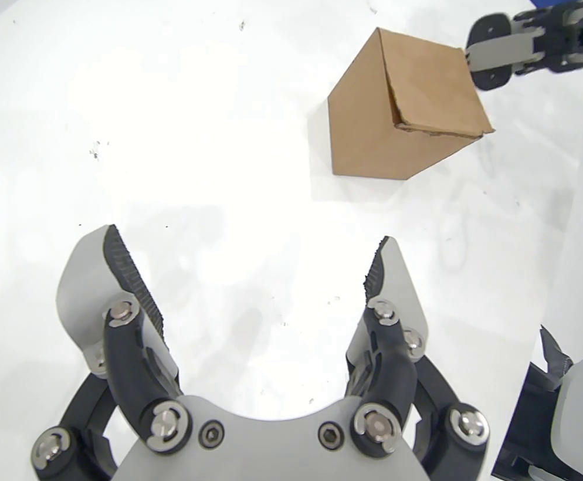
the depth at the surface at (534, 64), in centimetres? 21.1 cm
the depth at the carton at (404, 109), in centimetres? 18.5 cm
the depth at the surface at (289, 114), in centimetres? 25.5 cm
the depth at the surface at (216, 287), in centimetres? 20.9 cm
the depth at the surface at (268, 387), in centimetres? 21.1 cm
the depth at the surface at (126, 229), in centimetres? 19.3 cm
